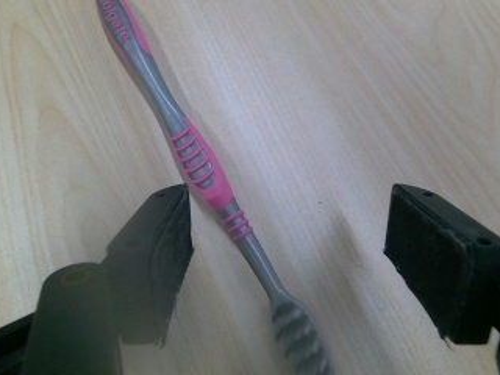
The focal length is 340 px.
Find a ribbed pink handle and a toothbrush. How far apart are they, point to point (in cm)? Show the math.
Ribbed pink handle: pixel (194, 153), depth ≈ 12.7 cm
Toothbrush: pixel (294, 327), depth ≈ 12.2 cm
Gap across the image ≈ 7.3 cm
Depth gap = 12.7 − 12.2 = 0.5 cm
Straight-line distance = √(gap across the image² + depth gap²) = √(7.3² + 0.5²) = 7.3 cm
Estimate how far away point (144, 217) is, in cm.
7.9
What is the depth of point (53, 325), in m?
0.05
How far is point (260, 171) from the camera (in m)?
0.14
